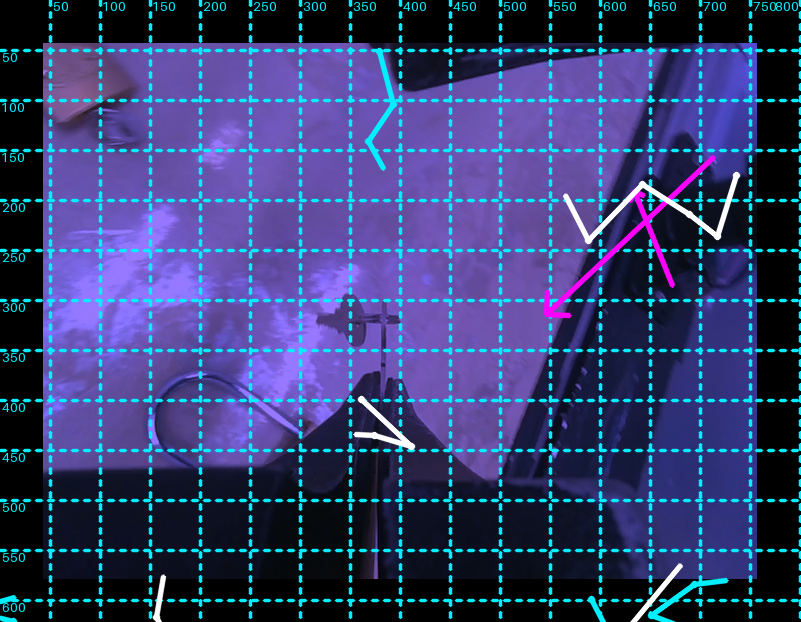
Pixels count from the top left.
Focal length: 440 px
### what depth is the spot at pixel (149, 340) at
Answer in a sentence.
The camera is 202 millimetres from the spot at pixel (149, 340).

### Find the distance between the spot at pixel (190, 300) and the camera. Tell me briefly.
Around 211 millimetres.

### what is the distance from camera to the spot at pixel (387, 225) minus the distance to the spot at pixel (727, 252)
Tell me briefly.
Close to -199 millimetres.

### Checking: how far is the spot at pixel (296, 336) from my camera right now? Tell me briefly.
Depth: 238 millimetres.

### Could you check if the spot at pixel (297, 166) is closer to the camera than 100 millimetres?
No.

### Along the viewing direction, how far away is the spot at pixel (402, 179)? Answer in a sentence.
That's 278 millimetres.

